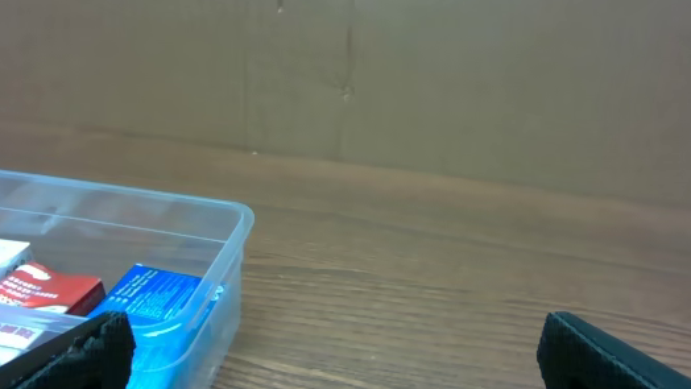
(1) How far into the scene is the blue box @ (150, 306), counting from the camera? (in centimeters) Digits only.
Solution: 29.8
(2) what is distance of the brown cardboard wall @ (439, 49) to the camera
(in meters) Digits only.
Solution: 0.560
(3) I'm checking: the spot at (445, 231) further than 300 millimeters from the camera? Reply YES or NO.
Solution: YES
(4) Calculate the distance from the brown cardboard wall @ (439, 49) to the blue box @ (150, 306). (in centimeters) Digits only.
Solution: 45.7
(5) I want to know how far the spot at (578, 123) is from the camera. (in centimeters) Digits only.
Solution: 57.3
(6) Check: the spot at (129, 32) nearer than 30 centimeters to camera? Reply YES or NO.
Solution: NO
